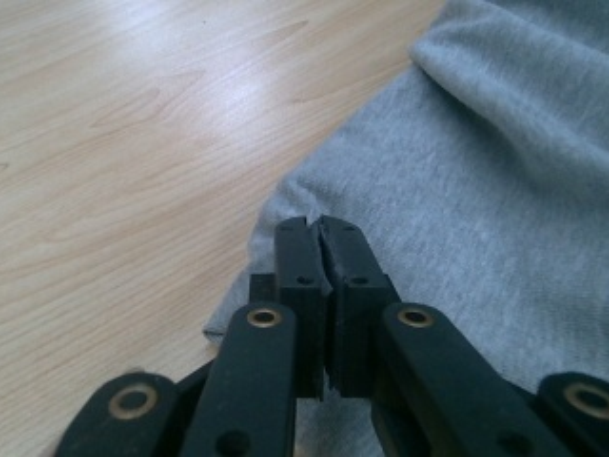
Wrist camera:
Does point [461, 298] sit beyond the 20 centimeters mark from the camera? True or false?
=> False.
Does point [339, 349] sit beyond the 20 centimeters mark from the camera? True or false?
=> False.
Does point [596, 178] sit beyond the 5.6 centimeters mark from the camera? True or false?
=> True.
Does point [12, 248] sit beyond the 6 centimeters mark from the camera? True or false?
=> True.
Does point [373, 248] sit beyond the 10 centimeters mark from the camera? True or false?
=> True.
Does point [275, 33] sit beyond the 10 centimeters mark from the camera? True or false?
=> True.
